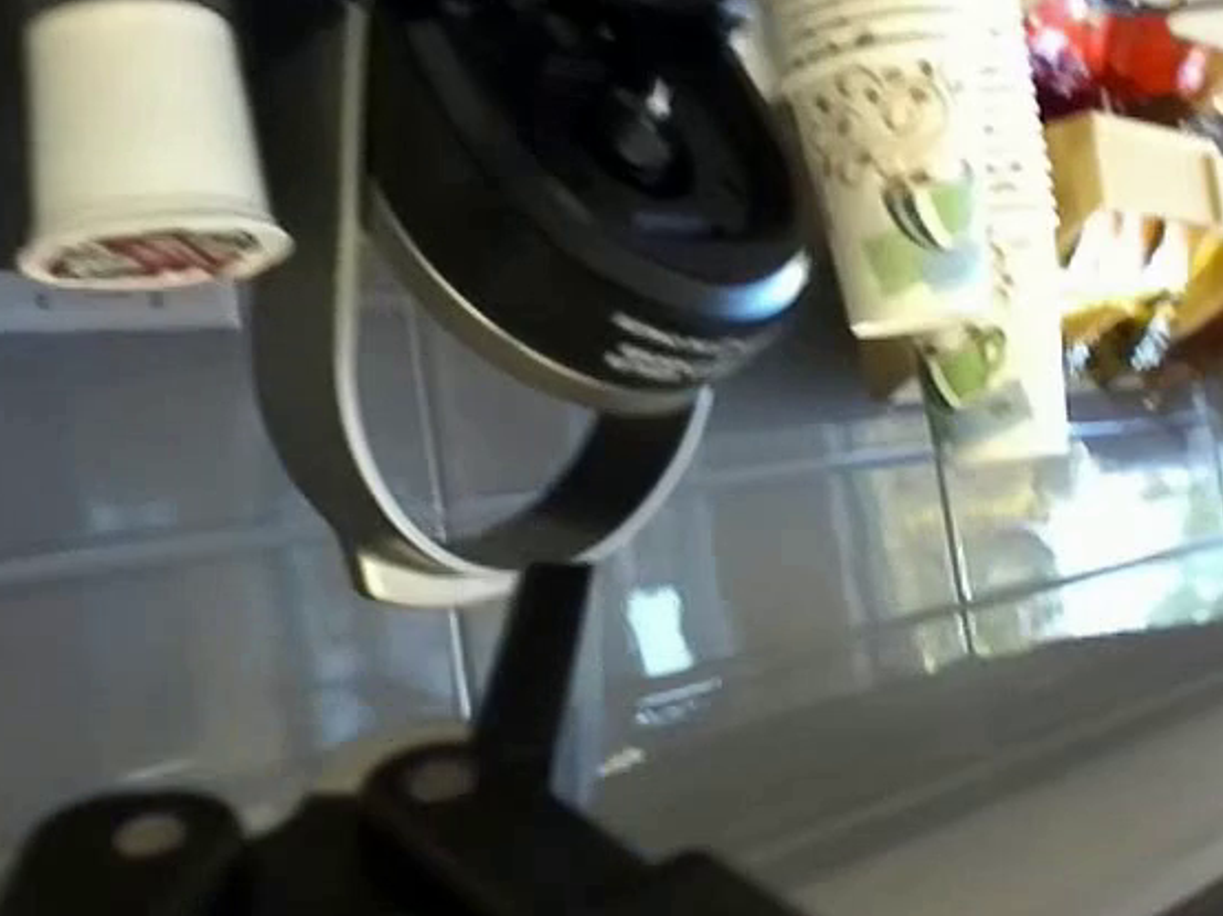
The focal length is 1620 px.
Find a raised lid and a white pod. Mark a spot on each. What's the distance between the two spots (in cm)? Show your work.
Raised lid: at (601, 155), depth ≈ 34.4 cm
White pod: at (149, 135), depth ≈ 29.2 cm
Difference in the image plane ≈ 7.8 cm
Depth difference = 34.4 − 29.2 = 5.2 cm
Distance = √(difference in the image plane² + depth difference²) = √(7.8² + 5.2²) = 9.4 cm
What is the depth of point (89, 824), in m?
0.106
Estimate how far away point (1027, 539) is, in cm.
116.4
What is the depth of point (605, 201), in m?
0.332
